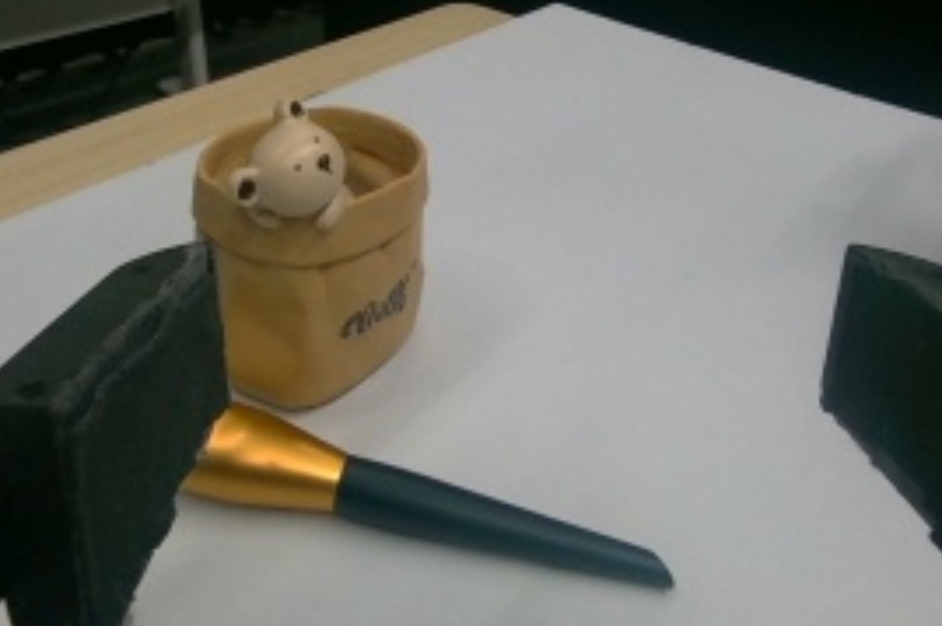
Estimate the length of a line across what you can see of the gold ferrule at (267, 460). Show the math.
Physical span ≈ 2.6 cm
Endpoints: (256, 505), (278, 417)
Span in pixels = sqrt((278 - 256)^2 + (505 - 417)^2) = 91 px
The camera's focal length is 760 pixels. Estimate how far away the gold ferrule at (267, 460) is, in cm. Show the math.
Distance = focal length * physical span / span in pixels = 760 * 2.6 / 91 = 21.7 cm
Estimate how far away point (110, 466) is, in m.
0.06
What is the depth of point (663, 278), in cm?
34.2
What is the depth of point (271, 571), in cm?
21.3
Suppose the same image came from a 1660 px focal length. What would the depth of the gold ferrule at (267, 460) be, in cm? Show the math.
Distance = focal length * physical span / span in pixels = 1660 * 2.6 / 91 = 47.4 cm
